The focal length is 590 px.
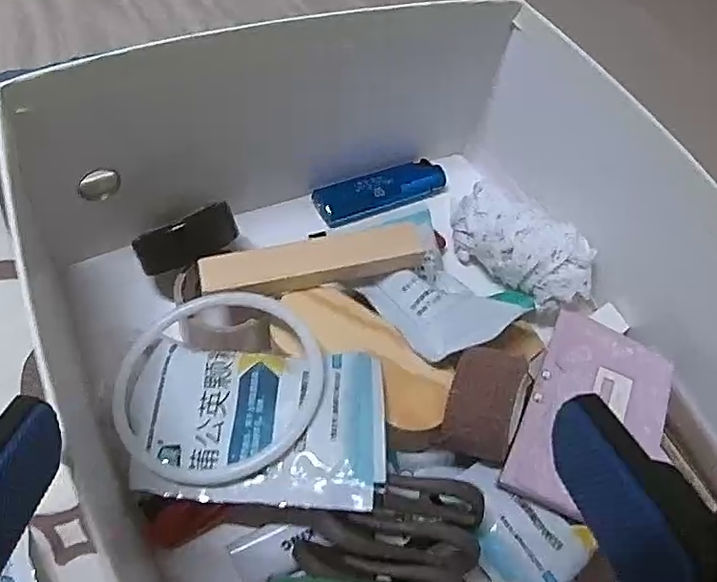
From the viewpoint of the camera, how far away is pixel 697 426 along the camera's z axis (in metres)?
0.256

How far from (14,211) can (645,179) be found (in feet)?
0.851

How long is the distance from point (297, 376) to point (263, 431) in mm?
24

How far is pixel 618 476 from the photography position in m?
0.088

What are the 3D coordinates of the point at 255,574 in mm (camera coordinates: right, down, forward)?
(-36, 109, 202)

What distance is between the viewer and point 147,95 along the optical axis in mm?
216

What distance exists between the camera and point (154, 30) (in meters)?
0.407

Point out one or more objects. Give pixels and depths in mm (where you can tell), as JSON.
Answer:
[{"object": "printed sachet", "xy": [271, 428], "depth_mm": 197}, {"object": "white ring", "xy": [219, 392]}, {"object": "white box", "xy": [672, 190], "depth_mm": 239}]

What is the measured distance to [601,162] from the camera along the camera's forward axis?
271mm

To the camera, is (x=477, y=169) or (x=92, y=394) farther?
(x=477, y=169)

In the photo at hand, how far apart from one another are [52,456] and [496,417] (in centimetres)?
15.6

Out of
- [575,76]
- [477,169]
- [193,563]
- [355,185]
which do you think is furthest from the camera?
[477,169]

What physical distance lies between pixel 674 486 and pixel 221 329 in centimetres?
18.6

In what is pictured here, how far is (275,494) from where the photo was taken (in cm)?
18.5

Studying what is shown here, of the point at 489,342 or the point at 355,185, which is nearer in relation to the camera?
the point at 489,342

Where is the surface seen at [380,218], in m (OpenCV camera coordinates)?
(0.011, -0.037, 0.298)

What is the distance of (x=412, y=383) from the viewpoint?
22.9 centimetres

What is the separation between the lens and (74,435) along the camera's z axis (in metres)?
0.135
